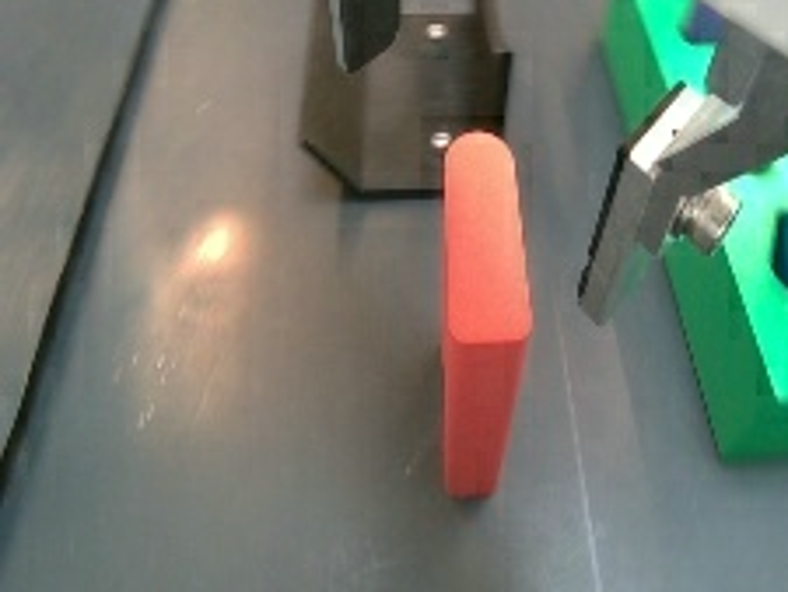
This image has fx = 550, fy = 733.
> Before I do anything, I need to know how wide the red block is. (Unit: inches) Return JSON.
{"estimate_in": 1.0}
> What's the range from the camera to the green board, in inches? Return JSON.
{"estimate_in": 8.1}
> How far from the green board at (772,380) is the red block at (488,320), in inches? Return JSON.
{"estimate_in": 4.9}
